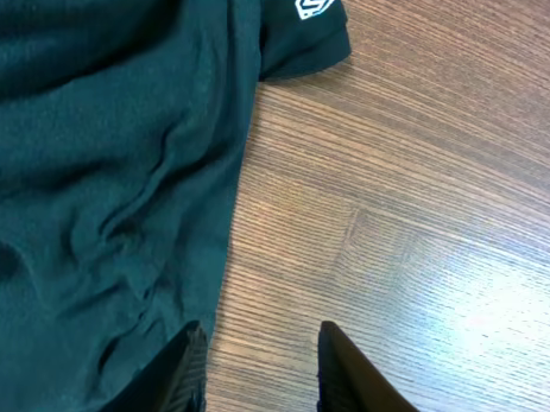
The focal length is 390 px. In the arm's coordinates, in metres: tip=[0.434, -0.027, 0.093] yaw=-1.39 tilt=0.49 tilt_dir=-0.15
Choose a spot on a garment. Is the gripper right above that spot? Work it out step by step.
Garment: pixel (70, 94)
Where the gripper would land: (229, 270)
Gap right in the image ~ -0.058 m
Gap up in the image ~ 0.070 m
Image right, in the arm's axes = (cos(yaw), sin(yaw)) = (cos(-1.39), sin(-1.39)) = (0.180, -0.984)
Image up, in the arm's axes = (-sin(yaw), cos(yaw)) = (0.984, 0.180)
Move = gap right * image right + gap up * image up = -0.058 * (0.180, -0.984) + 0.070 * (0.984, 0.180) = (0.058, 0.070) m
Goal = tip + move = (0.434, -0.027) + (0.058, 0.070) = (0.492, 0.043) m
Length of the move = sqrt(0.058**2 + 0.070**2) = 0.091 m
Lined up (within 0.02 m)? 0.091 >= 0.02, so no
